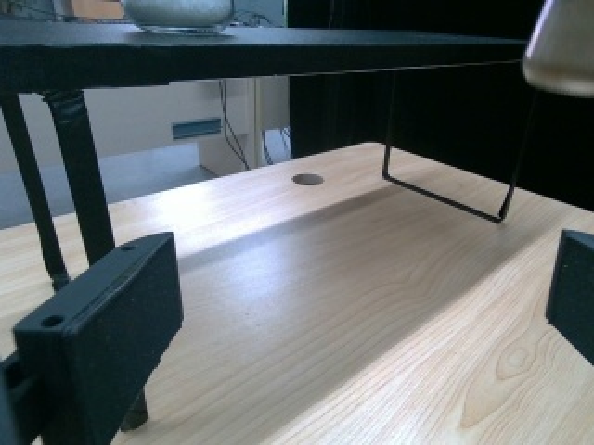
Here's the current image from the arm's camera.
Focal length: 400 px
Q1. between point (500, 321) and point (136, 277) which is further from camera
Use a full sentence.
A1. Between point (136, 277) and point (500, 321), the one that lies farther from the camera is point (500, 321).

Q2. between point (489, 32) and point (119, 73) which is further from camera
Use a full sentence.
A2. Between point (119, 73) and point (489, 32), the one that lies farther from the camera is point (489, 32).

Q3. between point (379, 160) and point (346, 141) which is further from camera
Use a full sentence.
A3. Between point (346, 141) and point (379, 160), the one that lies farther from the camera is point (346, 141).

